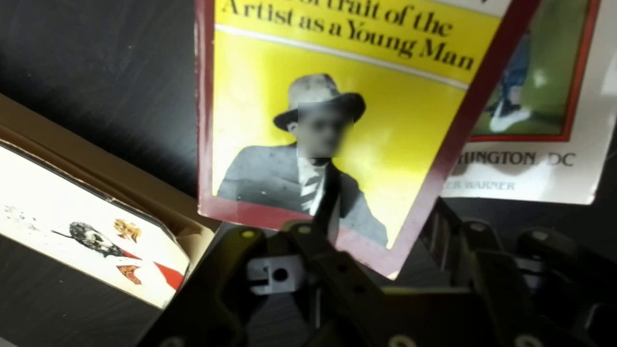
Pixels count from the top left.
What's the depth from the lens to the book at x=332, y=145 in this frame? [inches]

Looks like 5.7 in.

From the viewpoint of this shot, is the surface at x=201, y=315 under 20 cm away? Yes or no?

Yes.

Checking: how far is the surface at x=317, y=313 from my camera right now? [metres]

Around 0.102 m.

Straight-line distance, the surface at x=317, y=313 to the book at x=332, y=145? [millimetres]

Close to 67 mm.

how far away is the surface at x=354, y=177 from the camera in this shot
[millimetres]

150 mm, roughly.

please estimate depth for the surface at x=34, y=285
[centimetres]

30.1 cm, roughly.

